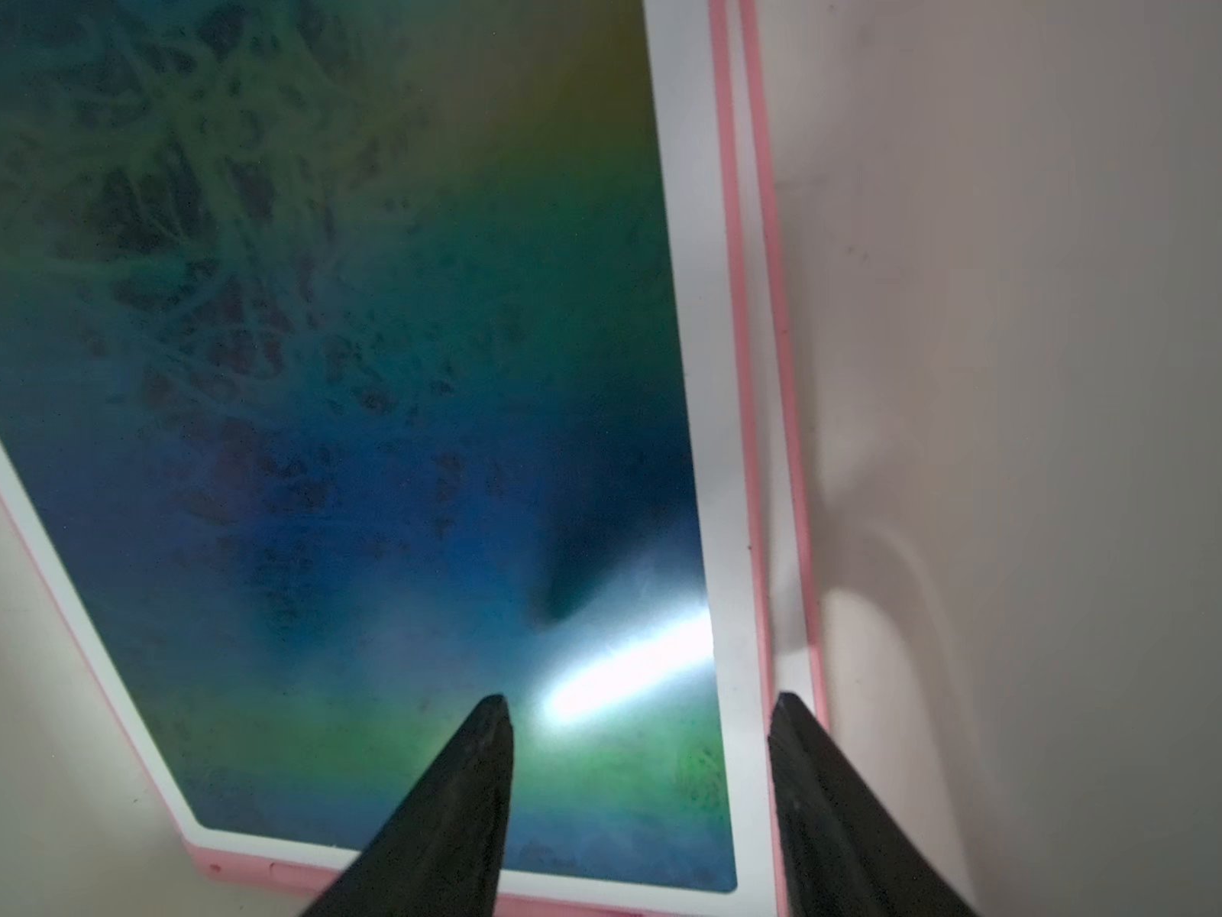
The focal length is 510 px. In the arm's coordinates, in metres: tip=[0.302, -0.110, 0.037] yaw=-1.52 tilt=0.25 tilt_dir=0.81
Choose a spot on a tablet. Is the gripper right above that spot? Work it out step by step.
Tablet: pixel (337, 329)
Going straight down, the gripper lands at: (660, 673)
Error right in the picture ≈ -0.061 m
Error up in the picture ≈ 0.067 m
Picture right, in the arm's axes = (cos(yaw), sin(yaw)) = (cos(-1.52), sin(-1.52)) = (0.051, -0.999)
Picture up, in the arm's axes = (-sin(yaw), cos(yaw)) = (0.999, 0.051)
Move = error right * picture right + error up * picture up = -0.061 * (0.051, -0.999) + 0.067 * (0.999, 0.051) = (0.064, 0.064) m
New position = tip + move = (0.302, -0.110) + (0.064, 0.064) = (0.366, -0.046) m
Length of the move = sqrt(0.064^2 + 0.064^2) = 0.091 m
Lined up (within 0.02 m)? 0.091 >= 0.02, so no
